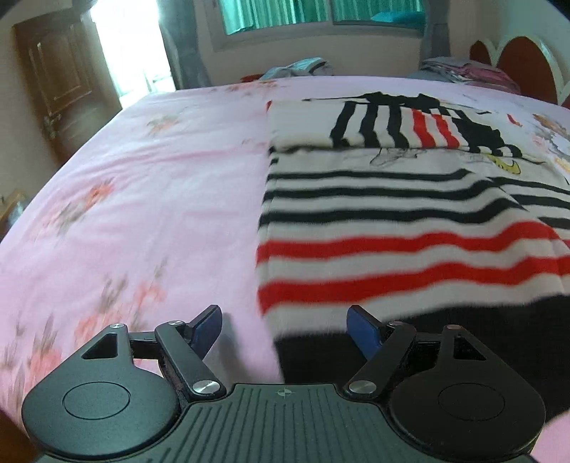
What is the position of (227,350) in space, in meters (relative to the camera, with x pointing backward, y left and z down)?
(-0.153, 0.036, 0.064)

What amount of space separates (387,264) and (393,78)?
2.186 ft

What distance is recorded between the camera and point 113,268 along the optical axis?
0.699 feet

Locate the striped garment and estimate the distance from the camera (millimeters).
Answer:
(409, 228), 196 millimeters

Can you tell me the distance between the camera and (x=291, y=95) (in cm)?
49.5

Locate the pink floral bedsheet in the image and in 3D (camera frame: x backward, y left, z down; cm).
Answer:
(142, 195), at (-28.9, 17.5, -6.3)

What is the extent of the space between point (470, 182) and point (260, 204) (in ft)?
0.723

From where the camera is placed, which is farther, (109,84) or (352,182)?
(109,84)

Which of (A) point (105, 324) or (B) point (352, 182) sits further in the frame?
(B) point (352, 182)

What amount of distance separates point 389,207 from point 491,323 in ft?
0.421

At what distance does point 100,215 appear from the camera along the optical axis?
274 millimetres

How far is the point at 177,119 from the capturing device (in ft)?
1.567

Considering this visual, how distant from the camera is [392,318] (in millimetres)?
148

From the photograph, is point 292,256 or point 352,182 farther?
point 352,182

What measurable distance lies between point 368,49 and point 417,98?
64.92 inches

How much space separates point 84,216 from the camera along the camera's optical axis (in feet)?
0.921

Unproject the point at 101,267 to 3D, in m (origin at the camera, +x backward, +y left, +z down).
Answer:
(-0.215, 0.179, 0.020)

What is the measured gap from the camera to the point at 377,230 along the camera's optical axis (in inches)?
7.78

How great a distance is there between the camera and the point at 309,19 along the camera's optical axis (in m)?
1.461
